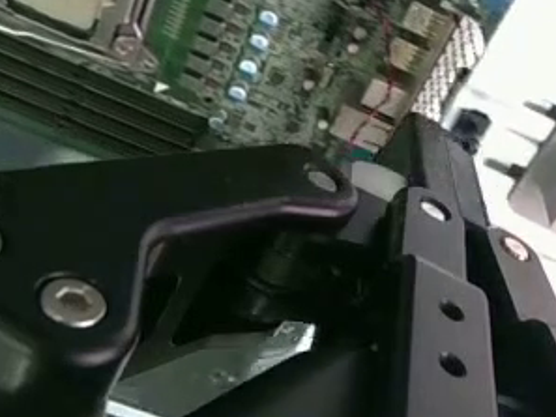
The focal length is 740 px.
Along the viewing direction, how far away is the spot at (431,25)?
12.5 in
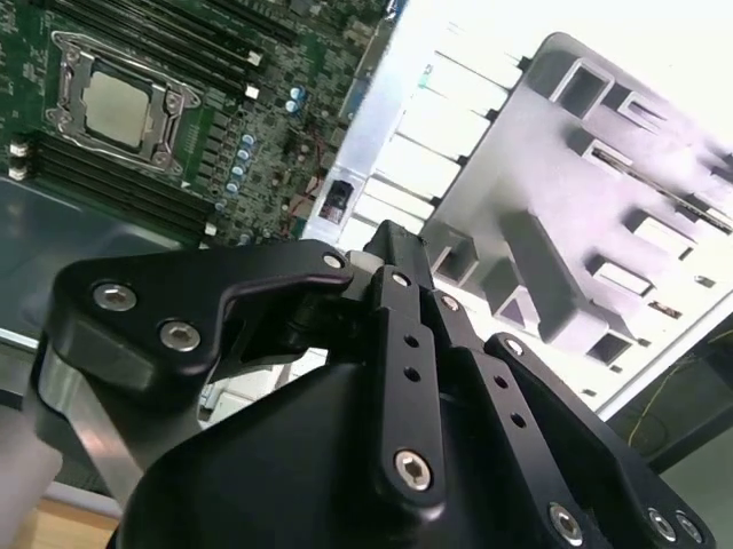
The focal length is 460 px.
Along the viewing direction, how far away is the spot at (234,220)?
14.6 in
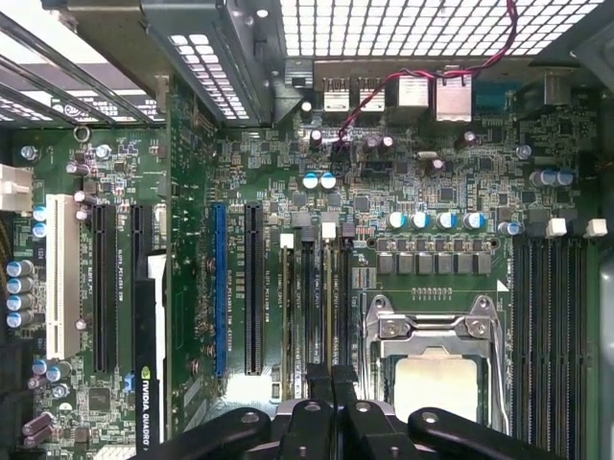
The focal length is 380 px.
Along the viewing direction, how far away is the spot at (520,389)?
8.0 in
